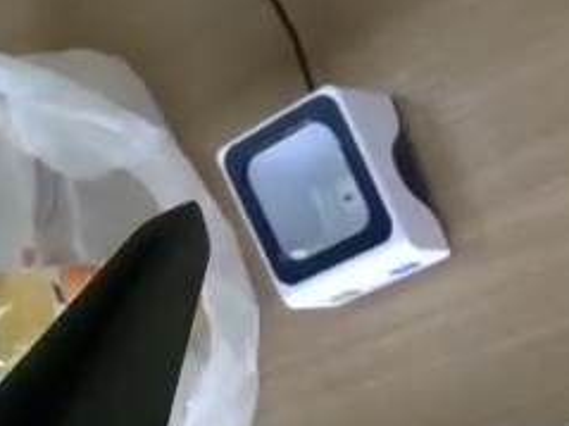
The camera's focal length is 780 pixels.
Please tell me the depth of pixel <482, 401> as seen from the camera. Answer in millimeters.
Roughly 440 millimeters

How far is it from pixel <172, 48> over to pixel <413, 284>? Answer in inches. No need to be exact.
Roughly 10 inches

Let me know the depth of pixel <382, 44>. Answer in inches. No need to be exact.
Roughly 19 inches

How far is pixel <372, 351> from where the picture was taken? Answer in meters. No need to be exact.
Roughly 0.48 meters

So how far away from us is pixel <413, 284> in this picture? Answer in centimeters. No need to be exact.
Roughly 47 centimeters

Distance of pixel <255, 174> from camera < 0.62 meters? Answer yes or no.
Yes

